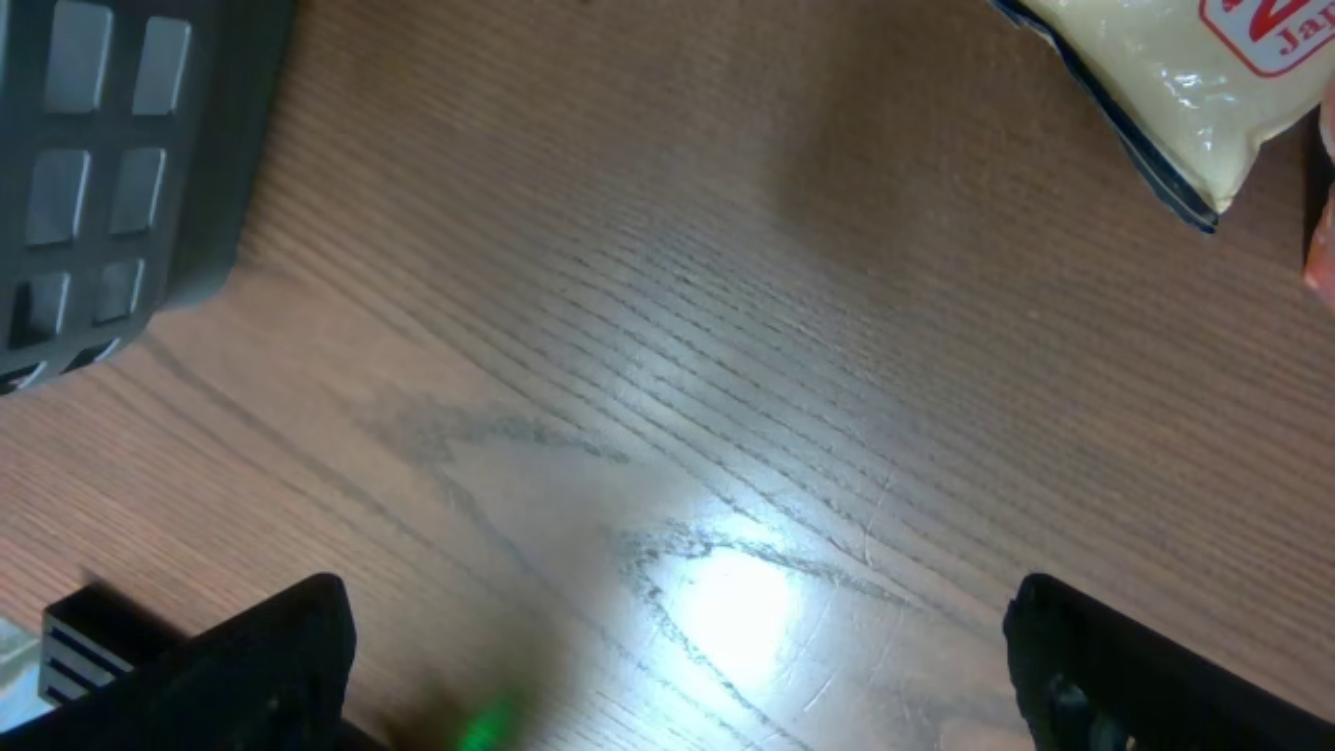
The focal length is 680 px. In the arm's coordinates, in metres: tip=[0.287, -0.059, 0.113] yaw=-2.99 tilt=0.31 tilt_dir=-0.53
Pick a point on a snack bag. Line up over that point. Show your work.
Snack bag: at (1202, 71)
Where the gripper would land: (763, 386)
Offset right in the image ~ 0.086 m
Offset up in the image ~ 0.082 m
Image right, in the arm's axes = (cos(yaw), sin(yaw)) = (cos(-2.99), sin(-2.99)) = (-0.989, -0.151)
Image up, in the arm's axes = (-sin(yaw), cos(yaw)) = (0.151, -0.989)
Move = offset right * image right + offset up * image up = 0.086 * (-0.989, -0.151) + 0.082 * (0.151, -0.989) = (-0.073, -0.094) m
Goal = tip + move = (0.287, -0.059) + (-0.073, -0.094) = (0.214, -0.153) m
Distance to move = sqrt((-0.073)**2 + (-0.094)**2) = 0.119 m
Already lined up (within 0.02 m)? 0.119 >= 0.02, so no
